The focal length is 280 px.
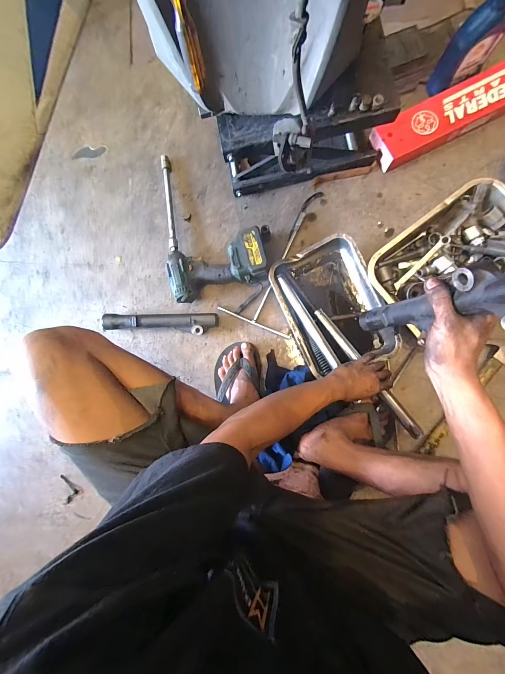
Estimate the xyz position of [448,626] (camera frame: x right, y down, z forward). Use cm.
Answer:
(22.6, 33.2, 31.8)

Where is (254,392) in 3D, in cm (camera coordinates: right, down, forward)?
(0.4, 12.4, 62.5)

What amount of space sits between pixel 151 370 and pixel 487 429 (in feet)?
1.566

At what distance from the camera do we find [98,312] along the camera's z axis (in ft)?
2.456

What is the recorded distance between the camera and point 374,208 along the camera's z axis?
713 millimetres

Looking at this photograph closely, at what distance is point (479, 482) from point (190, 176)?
858mm

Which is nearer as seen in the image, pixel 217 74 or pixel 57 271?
pixel 217 74

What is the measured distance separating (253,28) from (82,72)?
61.7cm

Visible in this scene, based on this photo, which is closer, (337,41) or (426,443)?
(337,41)

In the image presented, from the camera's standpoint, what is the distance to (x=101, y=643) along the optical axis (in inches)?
5.68

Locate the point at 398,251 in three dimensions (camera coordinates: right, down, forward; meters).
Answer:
(0.359, -0.212, 0.682)

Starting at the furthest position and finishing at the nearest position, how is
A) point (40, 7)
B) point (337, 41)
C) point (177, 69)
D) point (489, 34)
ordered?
point (489, 34), point (177, 69), point (337, 41), point (40, 7)

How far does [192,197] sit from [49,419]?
2.040 feet

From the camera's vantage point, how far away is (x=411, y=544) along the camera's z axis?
1.132 ft

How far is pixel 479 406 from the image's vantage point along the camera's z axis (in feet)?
1.024

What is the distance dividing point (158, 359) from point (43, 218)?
0.517m

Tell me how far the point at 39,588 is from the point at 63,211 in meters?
0.882

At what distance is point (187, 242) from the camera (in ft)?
2.409

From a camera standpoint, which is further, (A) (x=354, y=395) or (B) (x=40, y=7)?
(A) (x=354, y=395)

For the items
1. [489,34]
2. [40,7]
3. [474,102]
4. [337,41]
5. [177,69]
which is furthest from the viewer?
[474,102]

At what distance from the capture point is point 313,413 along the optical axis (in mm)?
465

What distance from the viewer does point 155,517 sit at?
0.726 feet

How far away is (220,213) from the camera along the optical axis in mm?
741
